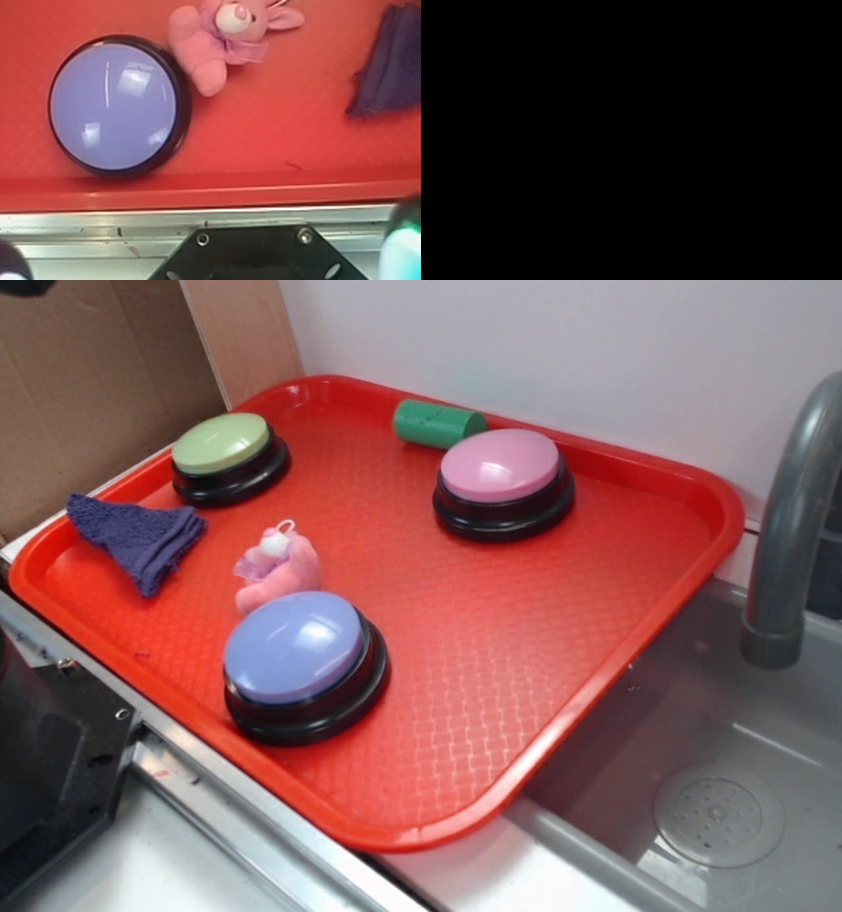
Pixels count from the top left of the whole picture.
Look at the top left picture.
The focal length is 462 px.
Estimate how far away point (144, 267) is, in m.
0.290
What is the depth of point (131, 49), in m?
0.273
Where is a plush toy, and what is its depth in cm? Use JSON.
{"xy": [226, 28], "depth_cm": 26.8}
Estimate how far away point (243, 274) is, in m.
0.263
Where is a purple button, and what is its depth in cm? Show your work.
Location: (114, 107)
Edge pixels: (49, 105), (191, 105)
Size in pixels = 191 - 49 = 142 px
Actual size ~ 8.5 cm
Depth = focal length * actual size / size in pixels = 462 * 8.5 / 142 = 27.7 cm
